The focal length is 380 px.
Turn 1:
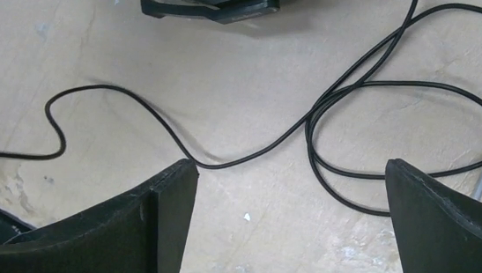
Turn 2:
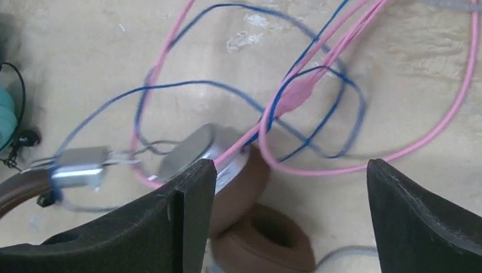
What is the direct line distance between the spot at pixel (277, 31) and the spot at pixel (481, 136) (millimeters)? around 174 mm
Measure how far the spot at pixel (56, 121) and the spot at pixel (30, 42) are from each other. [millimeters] around 82 mm
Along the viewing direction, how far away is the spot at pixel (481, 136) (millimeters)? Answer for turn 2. around 252 mm
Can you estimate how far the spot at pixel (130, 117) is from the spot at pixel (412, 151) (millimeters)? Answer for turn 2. around 246 mm
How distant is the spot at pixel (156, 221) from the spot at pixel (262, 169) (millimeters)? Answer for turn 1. around 188 mm
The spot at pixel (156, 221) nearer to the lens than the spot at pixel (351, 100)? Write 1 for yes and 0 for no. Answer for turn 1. 1
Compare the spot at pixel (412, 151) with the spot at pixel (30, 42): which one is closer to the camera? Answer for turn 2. the spot at pixel (412, 151)
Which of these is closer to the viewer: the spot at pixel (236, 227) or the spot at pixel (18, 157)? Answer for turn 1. the spot at pixel (236, 227)
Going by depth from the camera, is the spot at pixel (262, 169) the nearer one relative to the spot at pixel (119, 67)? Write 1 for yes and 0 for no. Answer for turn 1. 1
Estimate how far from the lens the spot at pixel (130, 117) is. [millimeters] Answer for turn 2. around 363 mm
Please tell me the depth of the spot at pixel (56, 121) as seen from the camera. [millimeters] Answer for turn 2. around 394 mm
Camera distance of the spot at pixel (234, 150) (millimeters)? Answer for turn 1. around 304 mm
